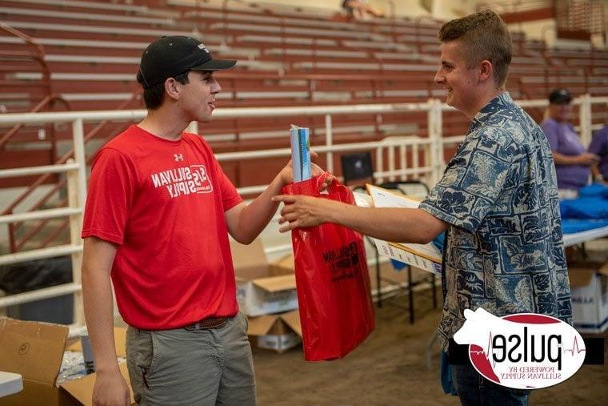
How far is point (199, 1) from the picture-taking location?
11.9 m

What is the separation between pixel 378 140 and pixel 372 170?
4.13 m

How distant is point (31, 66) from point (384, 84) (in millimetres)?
6216

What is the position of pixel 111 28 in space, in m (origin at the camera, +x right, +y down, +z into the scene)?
(-2.58, -2.34, 9.23)

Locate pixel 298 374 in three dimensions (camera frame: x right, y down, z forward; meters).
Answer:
(-0.03, 0.90, 3.61)

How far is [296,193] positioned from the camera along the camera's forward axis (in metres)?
1.71

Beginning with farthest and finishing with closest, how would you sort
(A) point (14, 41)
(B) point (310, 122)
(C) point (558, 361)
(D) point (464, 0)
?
1. (D) point (464, 0)
2. (B) point (310, 122)
3. (A) point (14, 41)
4. (C) point (558, 361)

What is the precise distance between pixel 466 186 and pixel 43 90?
5.86 metres

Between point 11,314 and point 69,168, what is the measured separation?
2.80 ft

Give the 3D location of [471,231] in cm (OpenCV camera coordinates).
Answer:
(36, 6, 147)

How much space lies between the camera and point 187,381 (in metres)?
1.62

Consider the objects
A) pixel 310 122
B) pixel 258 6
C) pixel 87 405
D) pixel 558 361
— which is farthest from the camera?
pixel 258 6

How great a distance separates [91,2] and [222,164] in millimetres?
3887

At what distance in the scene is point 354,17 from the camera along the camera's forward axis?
48.2 ft

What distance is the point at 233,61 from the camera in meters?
1.81

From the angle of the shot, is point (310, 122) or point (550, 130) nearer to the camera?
point (550, 130)

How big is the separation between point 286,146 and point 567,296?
23.8 ft

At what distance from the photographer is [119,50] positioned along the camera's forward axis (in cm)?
912

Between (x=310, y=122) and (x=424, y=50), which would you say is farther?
(x=424, y=50)

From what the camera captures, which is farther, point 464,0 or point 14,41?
point 464,0

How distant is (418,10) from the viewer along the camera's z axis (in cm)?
1742

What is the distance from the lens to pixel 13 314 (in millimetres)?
3686

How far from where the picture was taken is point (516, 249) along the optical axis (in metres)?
1.50
